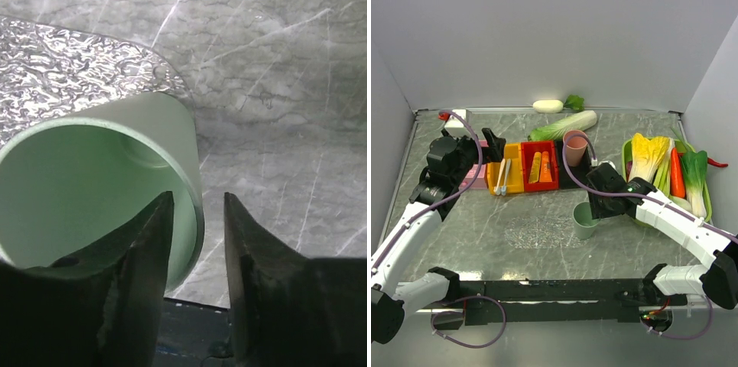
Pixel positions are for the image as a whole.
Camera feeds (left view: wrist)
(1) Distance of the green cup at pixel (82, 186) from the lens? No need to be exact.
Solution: Close to 19 centimeters.
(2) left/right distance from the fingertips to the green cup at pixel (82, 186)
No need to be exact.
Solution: Roughly 7 centimeters to the left.
